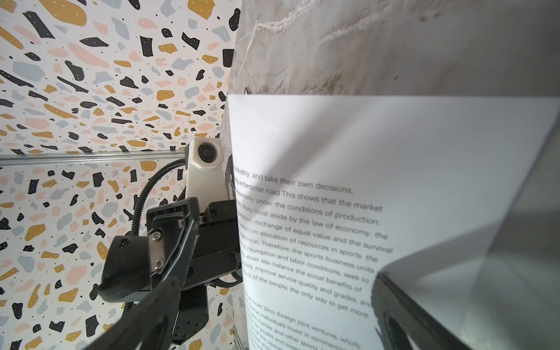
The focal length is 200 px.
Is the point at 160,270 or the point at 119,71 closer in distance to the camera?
the point at 160,270

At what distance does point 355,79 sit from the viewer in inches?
5.18

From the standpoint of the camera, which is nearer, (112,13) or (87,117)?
(112,13)

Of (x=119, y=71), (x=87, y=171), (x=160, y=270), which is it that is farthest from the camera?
(x=87, y=171)

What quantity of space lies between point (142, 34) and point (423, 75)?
1.853 ft

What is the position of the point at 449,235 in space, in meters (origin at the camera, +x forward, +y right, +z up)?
(0.075, 0.066, -0.022)

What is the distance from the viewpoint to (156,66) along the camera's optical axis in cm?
51.8

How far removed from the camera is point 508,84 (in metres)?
0.069

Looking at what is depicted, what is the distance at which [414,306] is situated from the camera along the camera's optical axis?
0.235 ft

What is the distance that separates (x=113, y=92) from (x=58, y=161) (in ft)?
1.544

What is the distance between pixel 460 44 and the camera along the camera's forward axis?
80 millimetres

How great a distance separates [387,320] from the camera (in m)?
0.082

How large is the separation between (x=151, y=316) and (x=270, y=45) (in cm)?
28.7

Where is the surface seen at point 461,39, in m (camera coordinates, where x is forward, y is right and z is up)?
(0.080, 0.076, 0.051)

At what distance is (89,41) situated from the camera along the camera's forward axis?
431mm

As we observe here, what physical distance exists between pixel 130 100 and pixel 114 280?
0.589 meters

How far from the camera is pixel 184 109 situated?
685 millimetres
